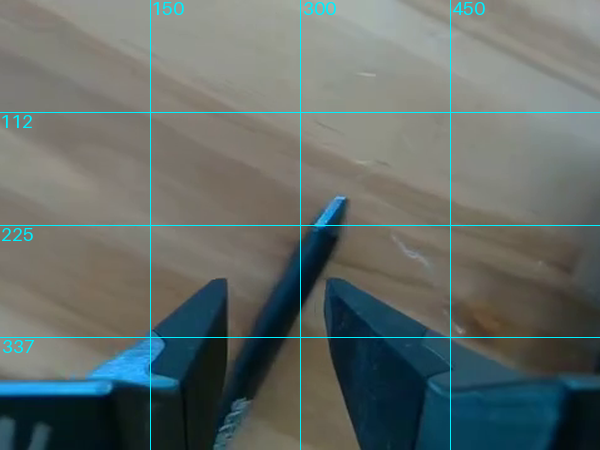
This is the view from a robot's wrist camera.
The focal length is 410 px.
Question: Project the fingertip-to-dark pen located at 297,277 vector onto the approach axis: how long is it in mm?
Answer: 5

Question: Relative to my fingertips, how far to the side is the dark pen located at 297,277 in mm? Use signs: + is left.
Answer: -4

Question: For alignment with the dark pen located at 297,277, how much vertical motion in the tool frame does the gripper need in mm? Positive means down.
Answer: -2

